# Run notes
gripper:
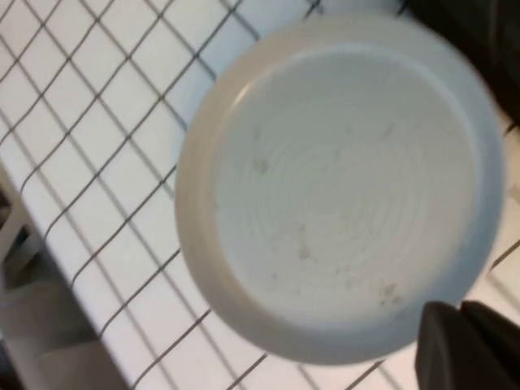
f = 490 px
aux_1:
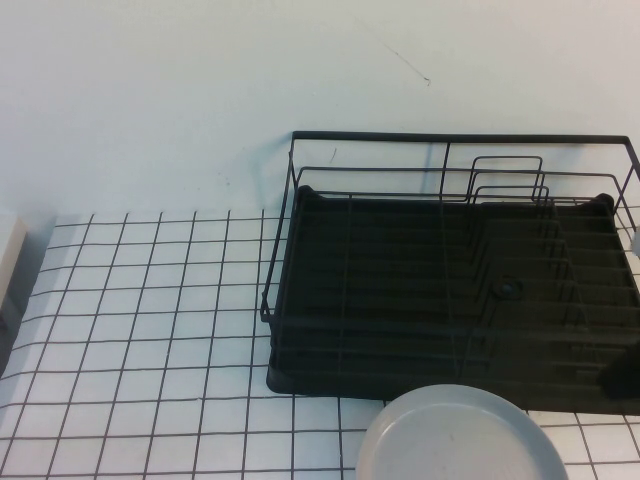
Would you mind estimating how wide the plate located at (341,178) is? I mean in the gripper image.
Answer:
about 21.5 cm
